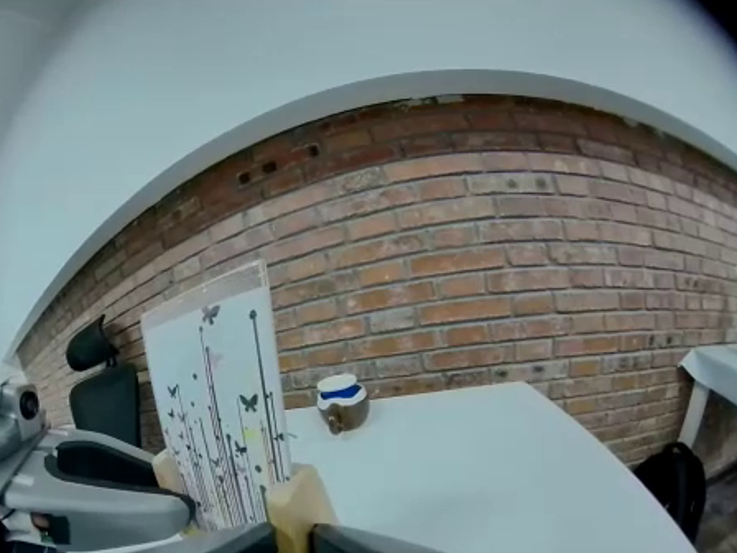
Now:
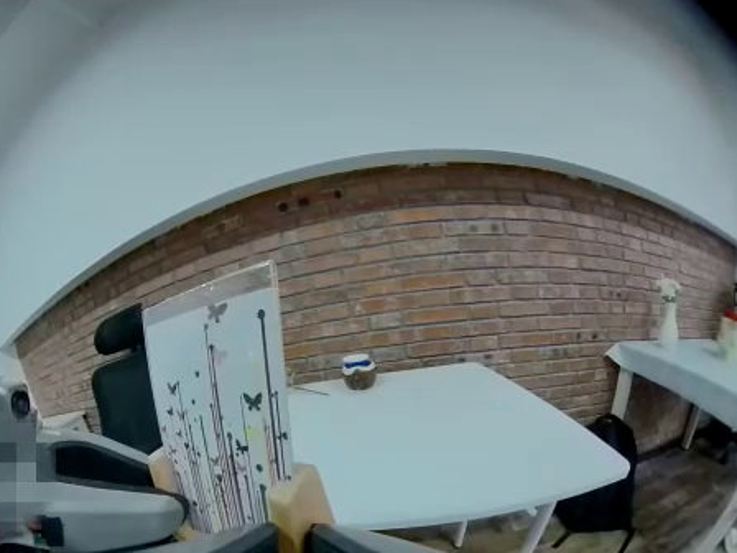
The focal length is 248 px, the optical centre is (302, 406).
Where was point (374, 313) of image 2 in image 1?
[374, 310]
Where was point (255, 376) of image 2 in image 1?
moved
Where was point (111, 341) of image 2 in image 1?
[83, 357]
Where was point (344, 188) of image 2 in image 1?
[322, 141]
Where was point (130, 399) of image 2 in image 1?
[100, 421]
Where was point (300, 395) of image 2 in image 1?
hidden
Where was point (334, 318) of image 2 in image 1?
[319, 319]
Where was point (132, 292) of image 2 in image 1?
[101, 301]
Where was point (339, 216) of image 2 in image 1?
[318, 179]
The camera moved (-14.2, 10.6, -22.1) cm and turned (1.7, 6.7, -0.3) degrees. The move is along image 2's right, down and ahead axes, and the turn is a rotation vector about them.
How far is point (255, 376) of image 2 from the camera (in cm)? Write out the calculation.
In image 1: it moved, so can't triangulate
Estimated depth ≈ 9.9 cm
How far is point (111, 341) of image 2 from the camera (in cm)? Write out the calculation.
In image 1: (83, 357)
Lens distortion: too large to triangulate
Estimated depth ≈ 92.1 cm
